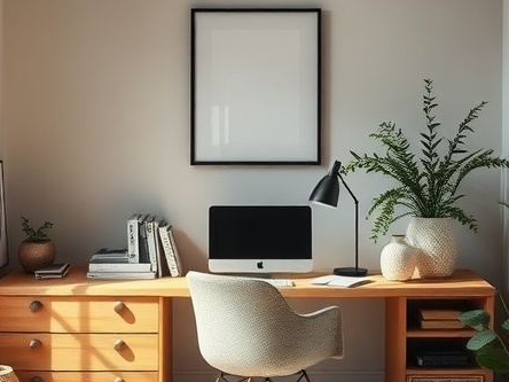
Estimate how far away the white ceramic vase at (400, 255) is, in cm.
498.4
